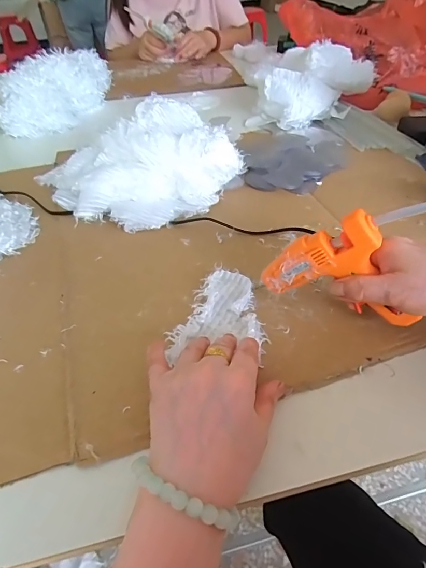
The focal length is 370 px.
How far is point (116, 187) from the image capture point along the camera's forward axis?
1.618 ft

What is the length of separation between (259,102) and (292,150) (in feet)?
0.80

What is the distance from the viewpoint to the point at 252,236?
1.524ft

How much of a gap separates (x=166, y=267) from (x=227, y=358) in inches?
7.01

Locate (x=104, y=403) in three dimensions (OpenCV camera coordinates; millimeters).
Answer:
(-90, 100, 311)

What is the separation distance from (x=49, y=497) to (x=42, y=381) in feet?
0.31

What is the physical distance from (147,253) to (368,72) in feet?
1.98

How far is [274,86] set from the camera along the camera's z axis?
0.70 m

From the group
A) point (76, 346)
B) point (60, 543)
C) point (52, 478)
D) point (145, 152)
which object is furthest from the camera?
point (145, 152)

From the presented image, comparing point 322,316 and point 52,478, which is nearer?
point 52,478

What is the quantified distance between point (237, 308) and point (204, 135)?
27.5 centimetres

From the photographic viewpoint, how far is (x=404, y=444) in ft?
0.93

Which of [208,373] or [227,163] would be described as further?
[227,163]

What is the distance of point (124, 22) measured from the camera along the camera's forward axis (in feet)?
4.12

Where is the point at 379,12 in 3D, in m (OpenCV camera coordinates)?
(0.385, -0.630, 0.865)

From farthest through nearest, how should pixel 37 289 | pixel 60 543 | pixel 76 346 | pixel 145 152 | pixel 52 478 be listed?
pixel 145 152
pixel 37 289
pixel 76 346
pixel 52 478
pixel 60 543

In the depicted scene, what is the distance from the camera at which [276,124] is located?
71.1 cm

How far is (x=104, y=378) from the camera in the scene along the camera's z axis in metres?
0.33

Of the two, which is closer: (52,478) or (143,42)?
(52,478)

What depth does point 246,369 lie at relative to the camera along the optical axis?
27.4cm

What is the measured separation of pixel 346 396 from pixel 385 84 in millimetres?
737

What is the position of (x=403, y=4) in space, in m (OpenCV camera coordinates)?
(0.448, -0.655, 0.876)

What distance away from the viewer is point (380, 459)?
27.6cm
